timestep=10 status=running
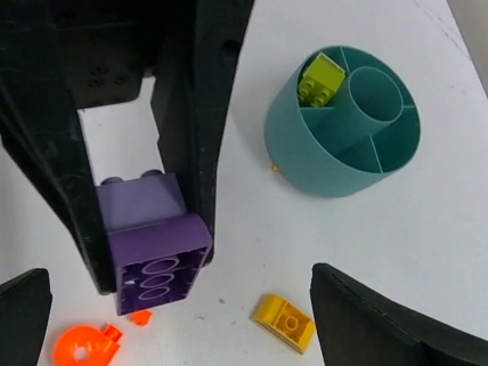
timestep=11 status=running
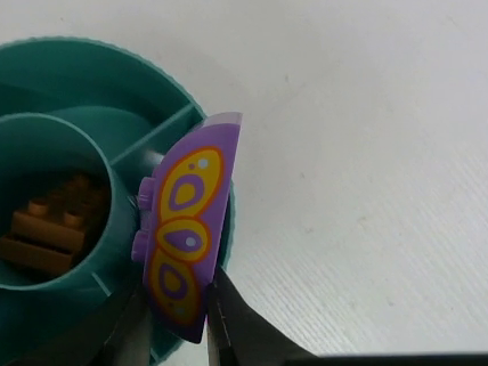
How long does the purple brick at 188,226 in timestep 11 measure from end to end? 5.4cm
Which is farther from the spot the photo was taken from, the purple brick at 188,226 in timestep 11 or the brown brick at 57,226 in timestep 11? The brown brick
